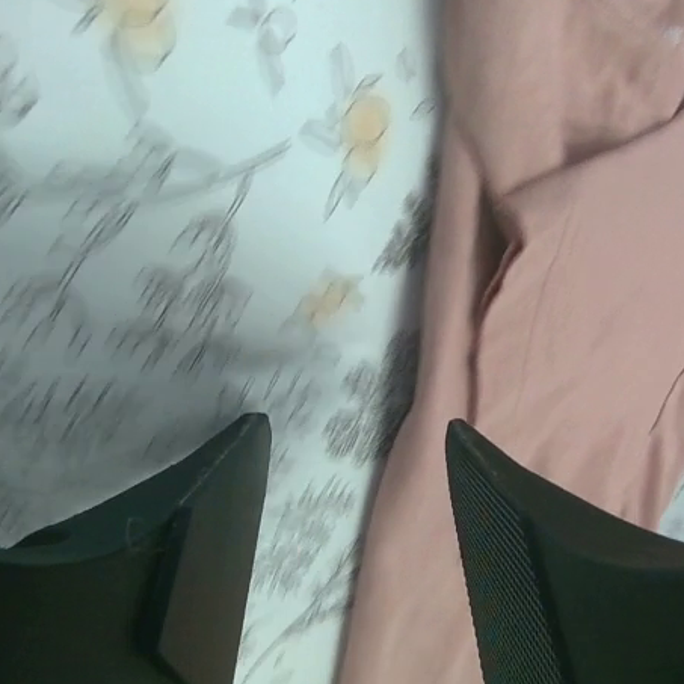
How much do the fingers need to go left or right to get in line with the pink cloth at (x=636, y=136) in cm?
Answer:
9.6 to the right
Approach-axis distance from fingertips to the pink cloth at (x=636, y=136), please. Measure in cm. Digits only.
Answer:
10.6
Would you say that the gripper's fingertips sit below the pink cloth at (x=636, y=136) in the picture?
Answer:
yes
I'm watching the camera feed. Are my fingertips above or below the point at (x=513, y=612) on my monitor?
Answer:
above
